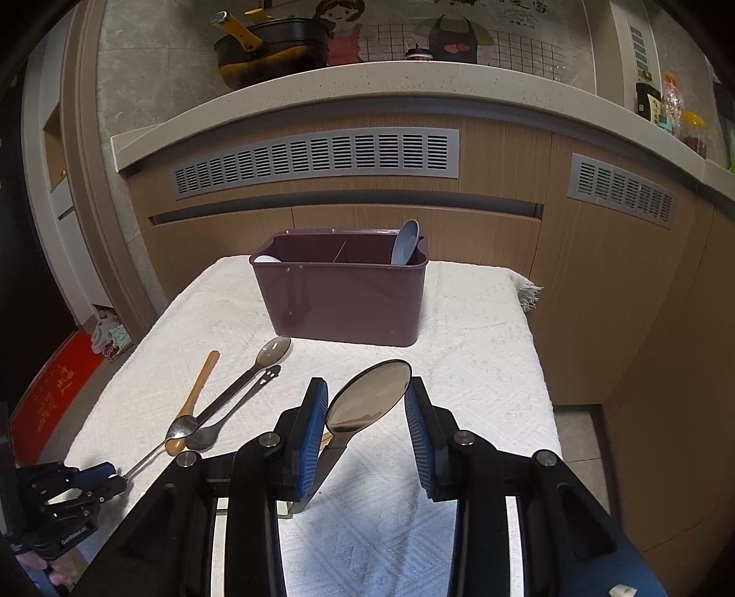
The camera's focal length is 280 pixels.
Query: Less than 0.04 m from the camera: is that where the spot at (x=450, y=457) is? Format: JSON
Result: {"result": false}
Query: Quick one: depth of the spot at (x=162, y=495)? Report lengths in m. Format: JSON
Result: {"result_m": 0.047}
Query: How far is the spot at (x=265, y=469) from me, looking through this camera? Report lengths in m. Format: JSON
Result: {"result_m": 0.064}
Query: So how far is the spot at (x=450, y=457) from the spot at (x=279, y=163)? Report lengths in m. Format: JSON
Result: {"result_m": 0.499}
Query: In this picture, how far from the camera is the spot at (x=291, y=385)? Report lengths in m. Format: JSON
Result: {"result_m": 0.282}
